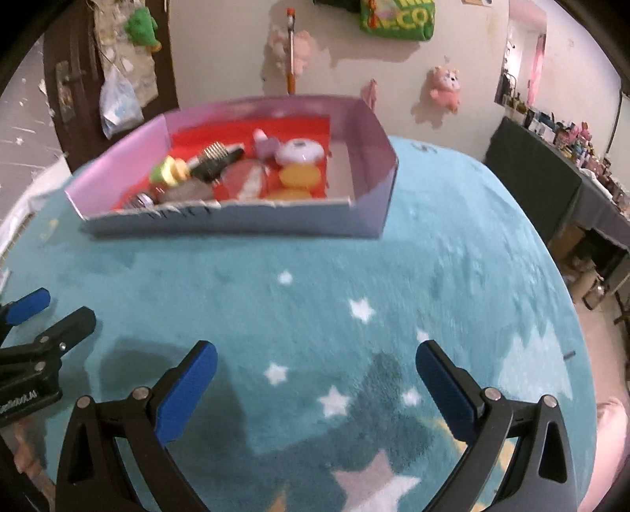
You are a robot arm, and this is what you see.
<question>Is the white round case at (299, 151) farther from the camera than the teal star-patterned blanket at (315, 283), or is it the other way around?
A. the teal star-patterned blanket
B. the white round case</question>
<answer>B. the white round case</answer>
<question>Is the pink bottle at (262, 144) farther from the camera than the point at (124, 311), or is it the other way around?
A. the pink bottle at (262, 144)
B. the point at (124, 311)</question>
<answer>A. the pink bottle at (262, 144)</answer>
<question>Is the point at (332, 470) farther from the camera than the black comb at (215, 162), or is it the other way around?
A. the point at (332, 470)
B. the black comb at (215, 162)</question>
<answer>B. the black comb at (215, 162)</answer>
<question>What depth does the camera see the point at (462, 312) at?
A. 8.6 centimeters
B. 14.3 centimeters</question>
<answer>B. 14.3 centimeters</answer>
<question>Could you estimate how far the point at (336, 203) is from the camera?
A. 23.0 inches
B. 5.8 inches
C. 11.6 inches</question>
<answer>B. 5.8 inches</answer>
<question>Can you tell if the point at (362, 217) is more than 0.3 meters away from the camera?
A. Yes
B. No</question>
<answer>B. No</answer>
